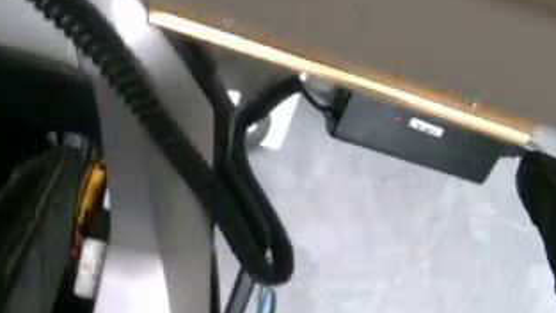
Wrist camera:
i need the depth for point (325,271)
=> 82.5 cm
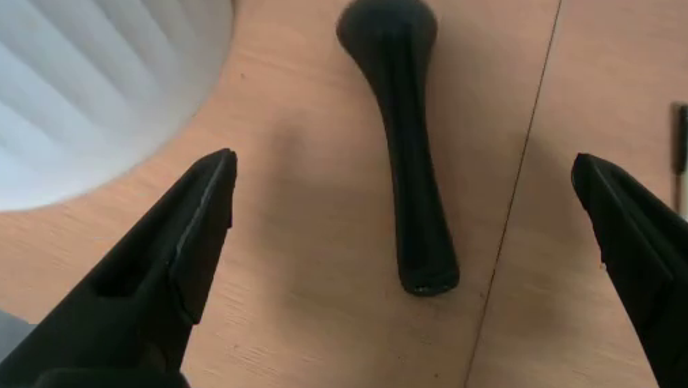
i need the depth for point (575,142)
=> 19.5 cm
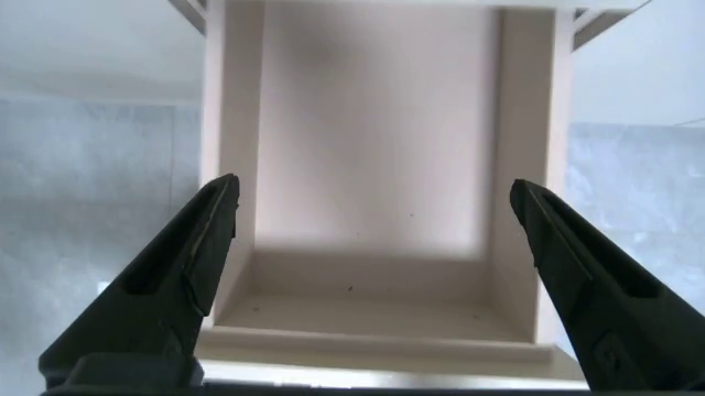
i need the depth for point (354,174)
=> 48.5 cm
